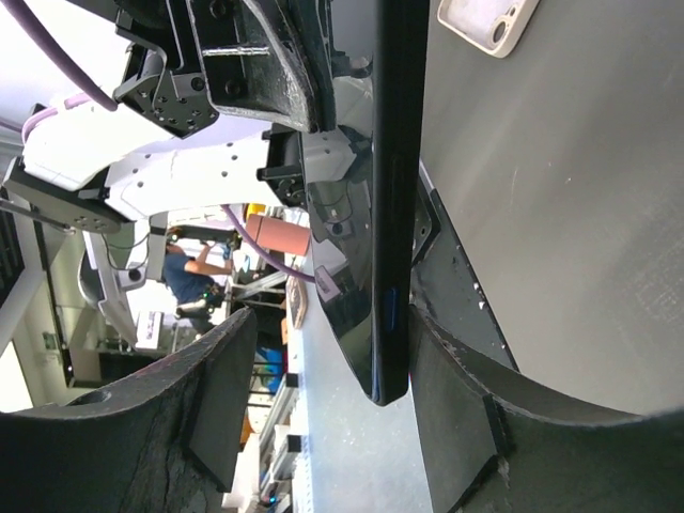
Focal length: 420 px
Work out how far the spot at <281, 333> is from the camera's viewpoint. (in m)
3.119 meters

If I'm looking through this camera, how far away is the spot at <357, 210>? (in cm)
12.3 centimeters

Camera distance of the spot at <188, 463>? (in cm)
8.0 centimeters

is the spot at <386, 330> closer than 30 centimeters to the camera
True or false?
True

